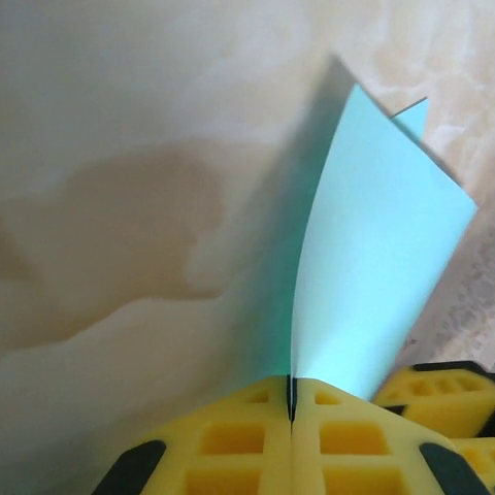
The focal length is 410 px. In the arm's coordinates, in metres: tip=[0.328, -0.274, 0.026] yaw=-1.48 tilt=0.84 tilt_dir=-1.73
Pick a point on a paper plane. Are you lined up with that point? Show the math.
Paper plane: pixel (378, 259)
Spot straight below the gripper: (261, 373)
Gap right in the image: about 0.044 m
Gap up in the image: about 0.011 m
Image right, in the arm's axes = (cos(yaw), sin(yaw)) = (cos(-1.48), sin(-1.48)) = (0.091, -0.996)
Image up, in the arm's axes = (-sin(yaw), cos(yaw)) = (0.996, 0.091)
Move = gap right * image right + gap up * image up = 0.044 * (0.091, -0.996) + 0.011 * (0.996, 0.091) = (0.015, -0.043) m
New position = tip + move = (0.328, -0.274) + (0.015, -0.043) = (0.343, -0.317) m
Distance to move = sqrt(0.015^2 + (-0.043)^2) = 0.046 m
Lined up (within 0.02 m)? 0.046 >= 0.02, so no
